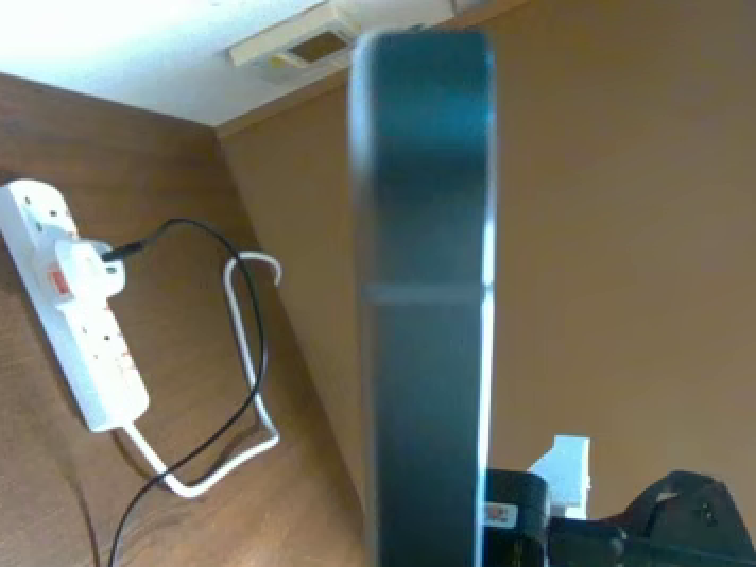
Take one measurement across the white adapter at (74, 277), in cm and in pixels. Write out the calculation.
Physical size ≈ 20.4 cm
Edges: (31, 180), (137, 417)
Size in the image = √((137 - 31)² + (417 - 180)²) = 260 px
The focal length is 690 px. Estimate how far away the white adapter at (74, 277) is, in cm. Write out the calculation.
Distance = focal length · physical size / size in the image = 690 · 20.4 / 260 = 54.1 cm
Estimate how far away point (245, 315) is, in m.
0.875
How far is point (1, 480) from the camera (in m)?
0.464
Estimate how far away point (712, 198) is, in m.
0.839
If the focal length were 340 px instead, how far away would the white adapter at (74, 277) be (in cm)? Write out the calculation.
Distance = focal length · physical size / size in the image = 340 · 20.4 / 260 = 26.7 cm
